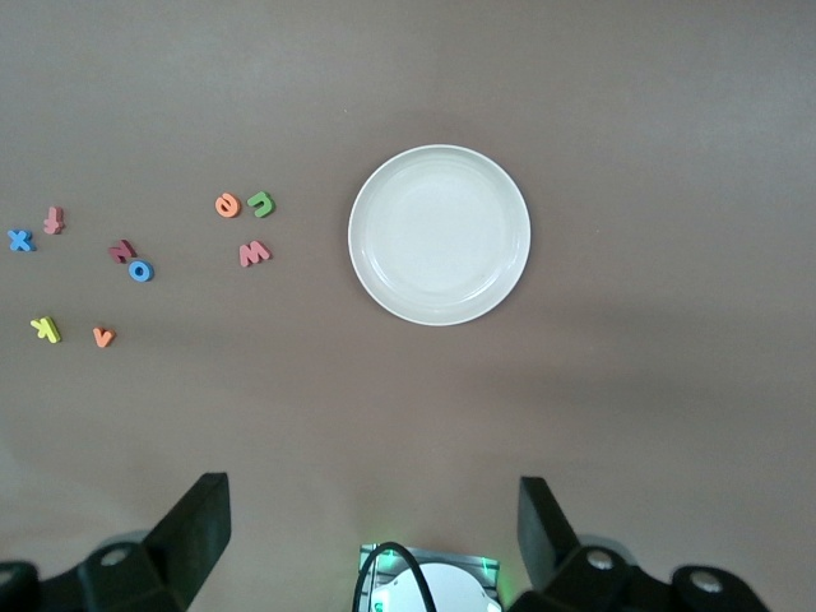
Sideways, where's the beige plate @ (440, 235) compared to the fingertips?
Right by 0.048 metres.
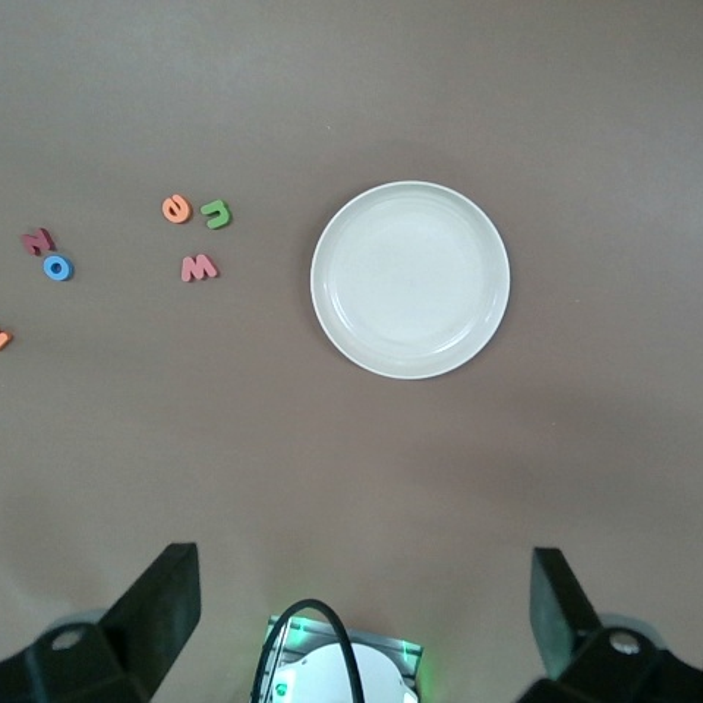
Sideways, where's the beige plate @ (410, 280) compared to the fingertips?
Right by 0.018 metres.
